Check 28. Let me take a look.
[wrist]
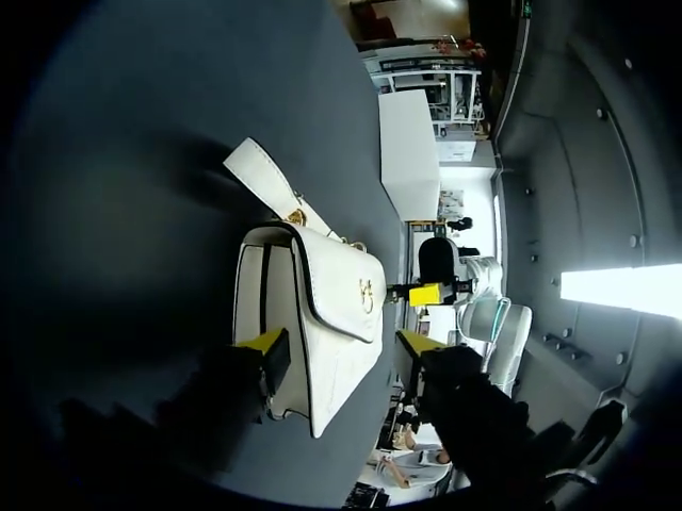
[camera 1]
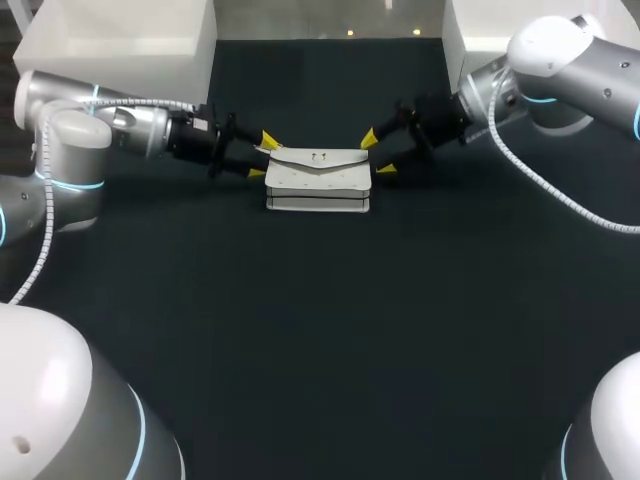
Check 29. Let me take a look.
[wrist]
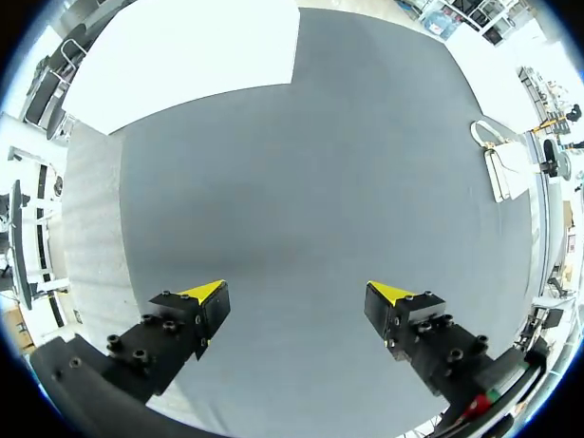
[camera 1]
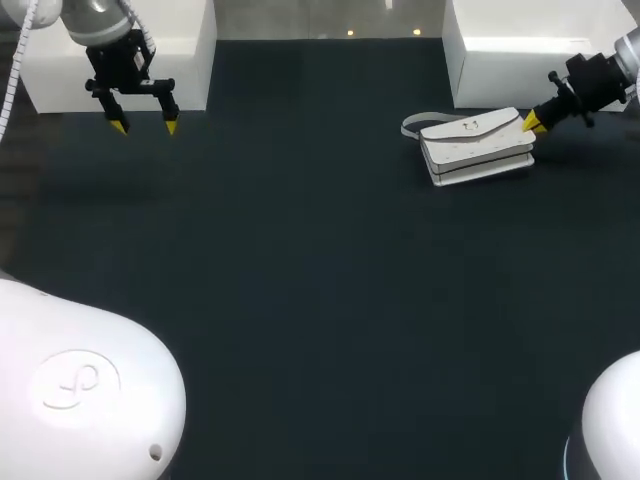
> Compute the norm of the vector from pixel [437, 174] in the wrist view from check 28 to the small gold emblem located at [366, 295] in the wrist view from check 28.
424 millimeters
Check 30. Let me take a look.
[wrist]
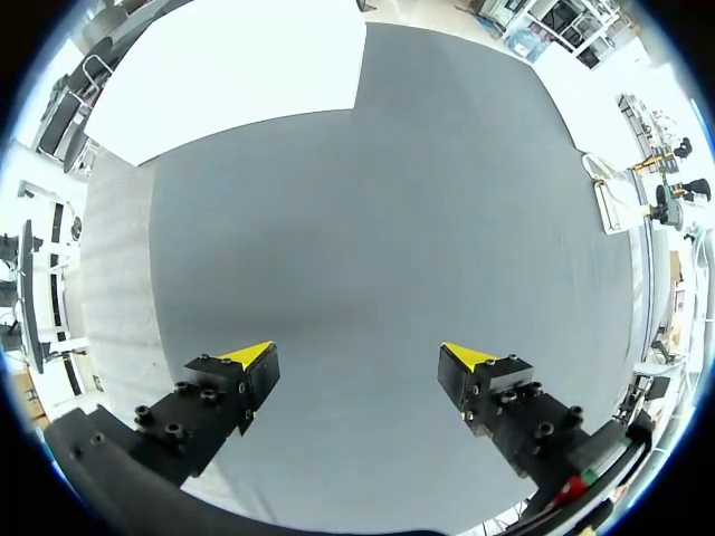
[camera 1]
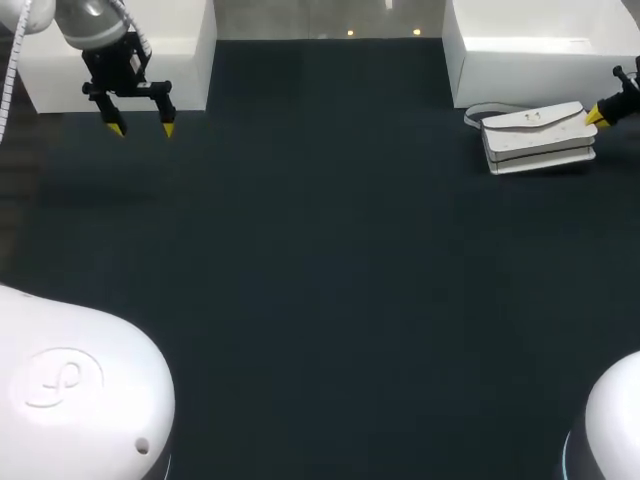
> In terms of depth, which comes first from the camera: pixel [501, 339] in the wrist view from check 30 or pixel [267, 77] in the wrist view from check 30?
pixel [267, 77] in the wrist view from check 30
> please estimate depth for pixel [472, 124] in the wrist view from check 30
309 millimeters
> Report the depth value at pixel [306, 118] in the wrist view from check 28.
218 millimeters
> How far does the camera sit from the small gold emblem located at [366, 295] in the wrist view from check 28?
208 millimeters
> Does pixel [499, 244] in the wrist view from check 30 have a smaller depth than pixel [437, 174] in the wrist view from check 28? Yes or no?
yes
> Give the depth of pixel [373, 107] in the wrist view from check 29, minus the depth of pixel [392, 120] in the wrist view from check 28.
-255 millimeters
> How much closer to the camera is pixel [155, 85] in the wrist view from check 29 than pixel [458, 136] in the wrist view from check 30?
120 millimeters
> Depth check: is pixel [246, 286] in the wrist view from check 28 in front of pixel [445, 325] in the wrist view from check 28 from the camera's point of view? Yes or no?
yes
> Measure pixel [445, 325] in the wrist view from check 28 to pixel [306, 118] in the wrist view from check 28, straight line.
5320 millimeters
